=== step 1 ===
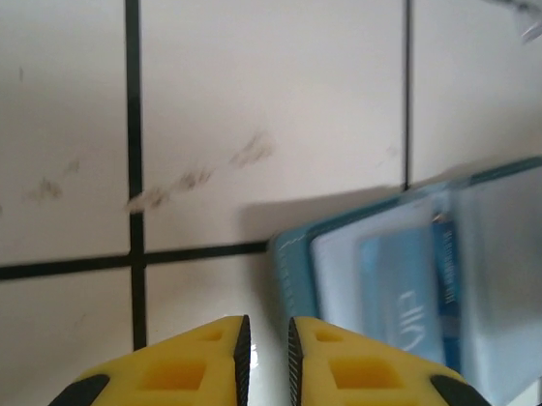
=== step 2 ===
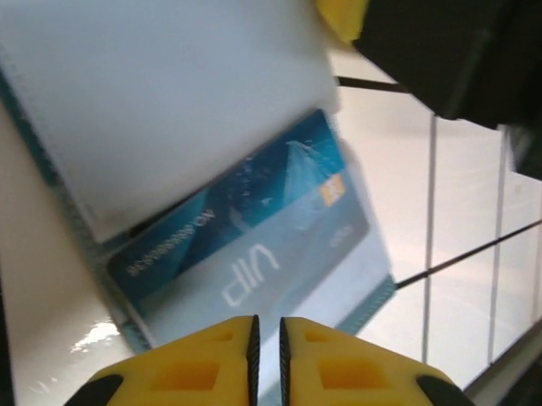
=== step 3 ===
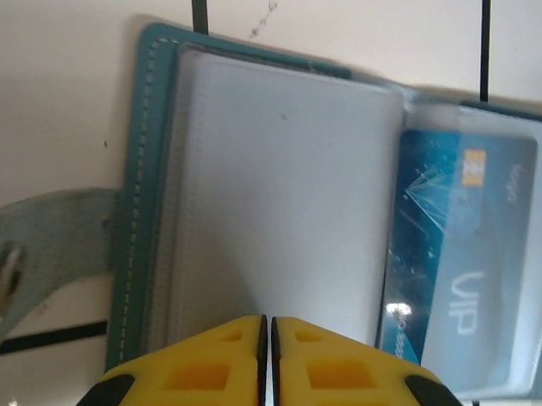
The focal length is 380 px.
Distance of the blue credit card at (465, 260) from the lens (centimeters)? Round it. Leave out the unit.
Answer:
12
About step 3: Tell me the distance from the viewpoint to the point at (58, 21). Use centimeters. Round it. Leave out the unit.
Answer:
8
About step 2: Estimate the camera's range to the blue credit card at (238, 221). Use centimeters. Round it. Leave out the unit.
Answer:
12
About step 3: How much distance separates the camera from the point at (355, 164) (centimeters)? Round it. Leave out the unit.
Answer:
10
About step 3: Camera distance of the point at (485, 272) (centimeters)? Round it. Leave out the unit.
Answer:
13
